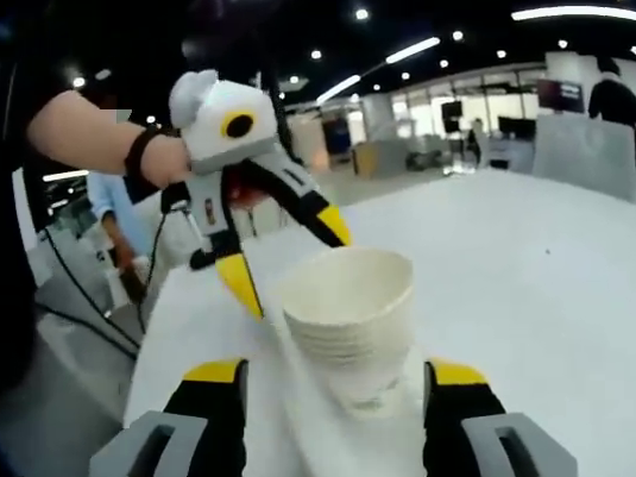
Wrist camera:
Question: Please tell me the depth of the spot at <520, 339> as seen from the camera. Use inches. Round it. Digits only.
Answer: 6

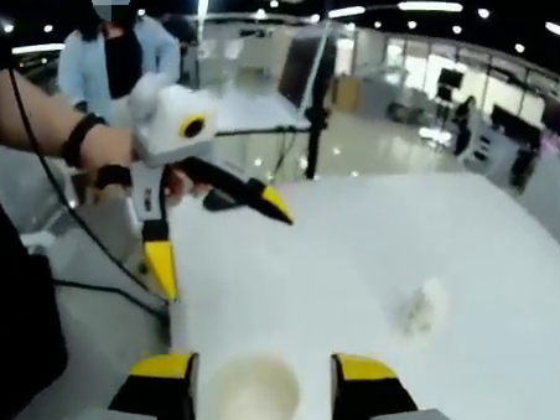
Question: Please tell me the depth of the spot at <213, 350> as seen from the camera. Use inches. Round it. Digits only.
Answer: 11

